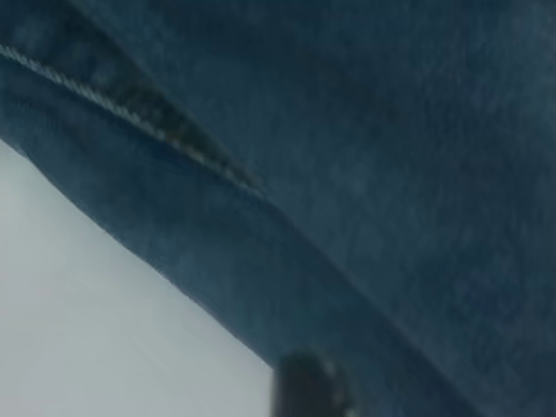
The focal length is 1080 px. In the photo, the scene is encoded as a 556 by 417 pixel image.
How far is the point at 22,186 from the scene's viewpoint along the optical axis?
0.268m

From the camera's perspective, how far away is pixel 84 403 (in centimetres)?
25.4

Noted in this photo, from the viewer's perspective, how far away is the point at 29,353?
25.9cm

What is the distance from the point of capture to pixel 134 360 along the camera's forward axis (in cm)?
25.4

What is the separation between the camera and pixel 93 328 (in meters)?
0.257

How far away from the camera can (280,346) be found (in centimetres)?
23.4

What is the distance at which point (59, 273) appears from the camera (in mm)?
261

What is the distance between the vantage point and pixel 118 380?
0.832 feet
